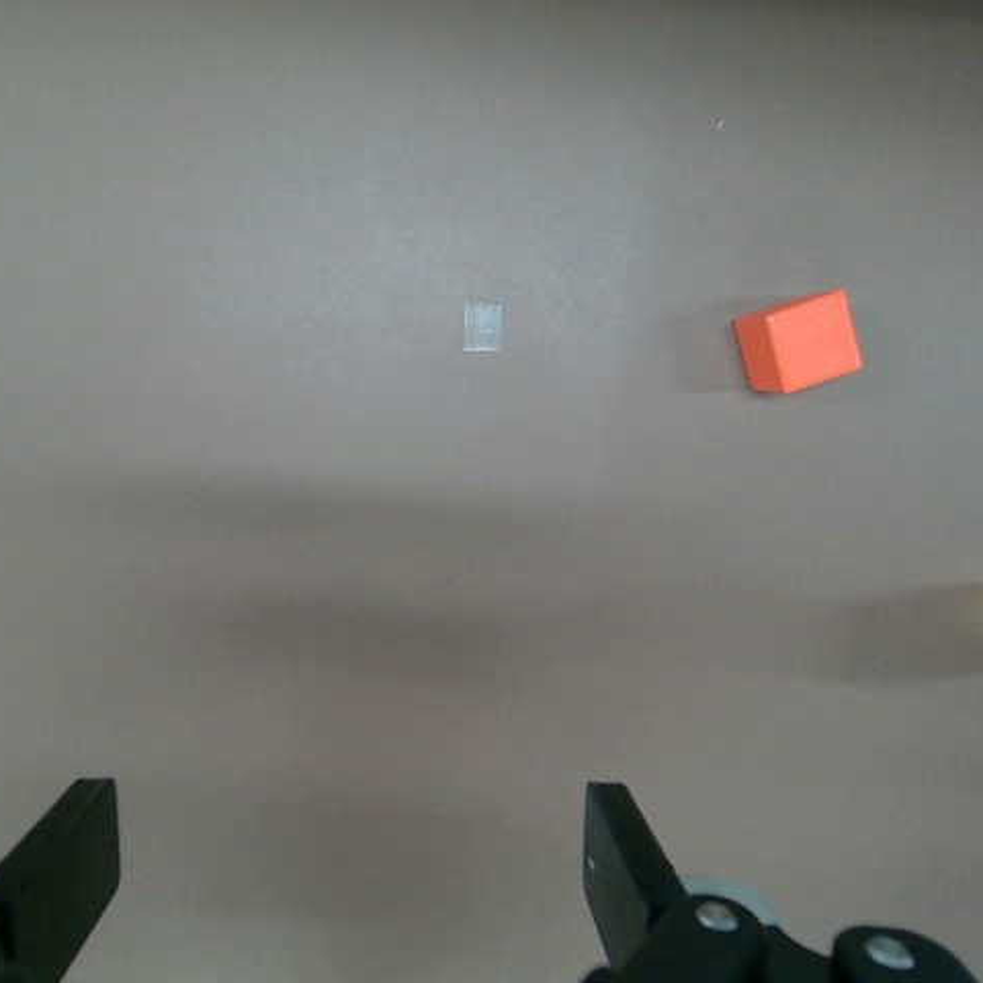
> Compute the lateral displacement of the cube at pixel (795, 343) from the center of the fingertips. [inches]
right by 9.6 in
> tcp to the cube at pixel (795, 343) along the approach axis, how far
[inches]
12.5 in
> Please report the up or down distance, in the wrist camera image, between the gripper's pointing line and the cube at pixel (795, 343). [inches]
up by 5.1 in
